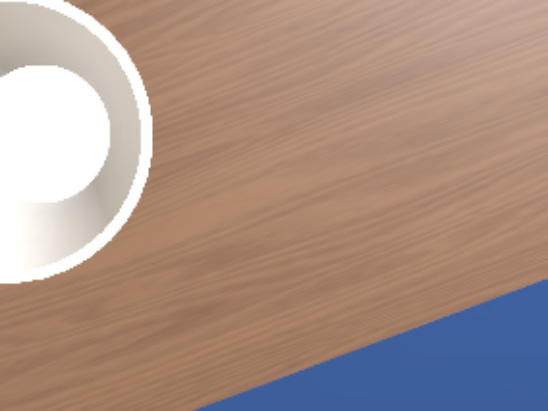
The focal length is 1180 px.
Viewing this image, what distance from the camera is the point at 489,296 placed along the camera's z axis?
1.484ft

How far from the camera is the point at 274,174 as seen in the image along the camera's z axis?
0.44 m

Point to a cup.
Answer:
(6, 136)

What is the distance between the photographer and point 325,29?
1.442 ft

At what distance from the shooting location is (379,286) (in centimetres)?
44.8

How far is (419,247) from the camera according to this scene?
44.9 cm

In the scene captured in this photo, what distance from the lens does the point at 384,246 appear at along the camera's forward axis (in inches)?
17.61

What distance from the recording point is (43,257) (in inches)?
13.21
